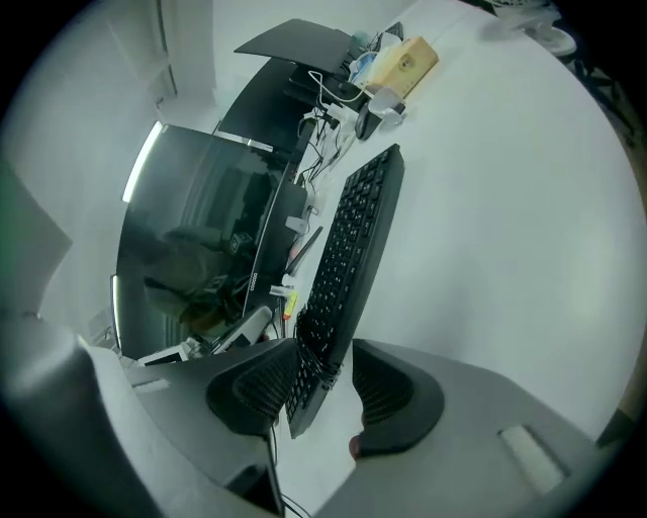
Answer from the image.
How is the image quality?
The scene is brightly lit but slightly soft, with fisheye distortion and dark corners.
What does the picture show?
A gripper's two dark-tipped jaws are around the end of a black keyboard on a white desk, with monitors, cables and a tissue box nearby.
How far off is pixel [262, 217] from whoever took this picture?
33.8 centimeters.
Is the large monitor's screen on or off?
It looks off
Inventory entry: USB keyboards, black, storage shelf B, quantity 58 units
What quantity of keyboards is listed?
The entry lists 58 units.
Could you work out the distance between the keyboard at [354, 243] and pixel [389, 261]?
4.5 centimeters.
